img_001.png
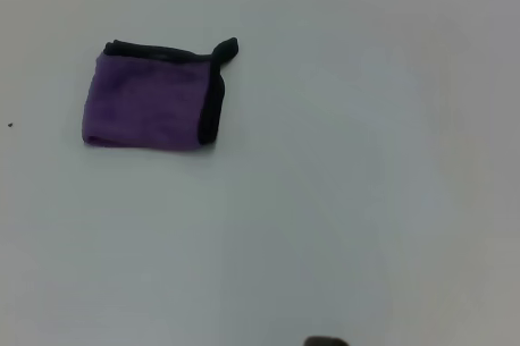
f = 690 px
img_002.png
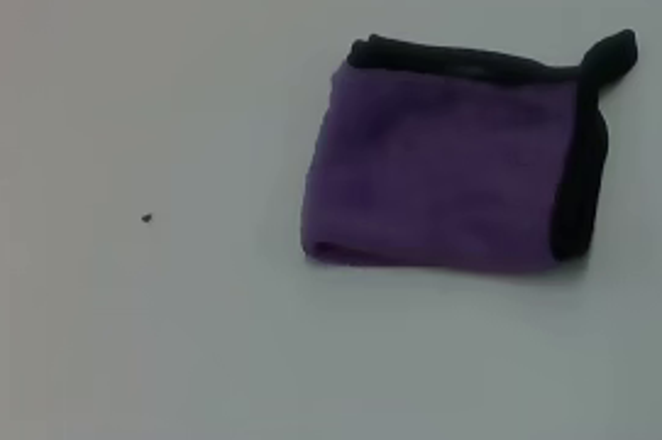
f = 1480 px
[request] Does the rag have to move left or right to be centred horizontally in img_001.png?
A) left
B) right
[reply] B
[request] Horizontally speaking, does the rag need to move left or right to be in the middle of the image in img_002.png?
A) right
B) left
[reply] B
